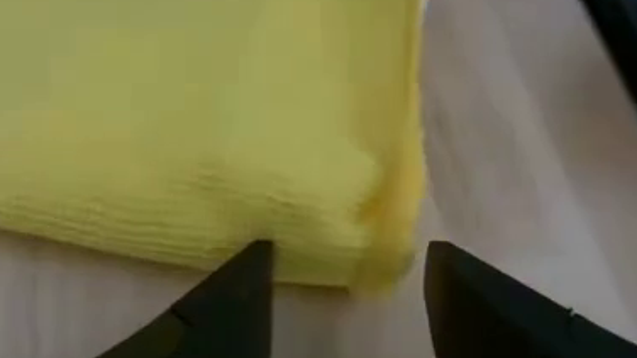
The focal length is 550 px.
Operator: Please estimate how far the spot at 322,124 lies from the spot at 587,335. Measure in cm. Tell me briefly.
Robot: Around 7.9 cm, point to point.
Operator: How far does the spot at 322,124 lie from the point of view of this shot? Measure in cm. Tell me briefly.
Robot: Looks like 13.3 cm.
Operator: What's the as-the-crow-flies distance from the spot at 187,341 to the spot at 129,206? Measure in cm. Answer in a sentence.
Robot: My estimate is 4.7 cm.
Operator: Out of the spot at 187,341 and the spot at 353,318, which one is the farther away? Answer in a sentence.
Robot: The spot at 353,318 sits farther back.
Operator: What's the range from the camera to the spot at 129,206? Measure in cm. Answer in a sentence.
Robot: The spot at 129,206 sits about 10.5 cm away.
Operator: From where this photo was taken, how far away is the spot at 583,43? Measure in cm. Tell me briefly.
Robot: 20.1 cm or so.
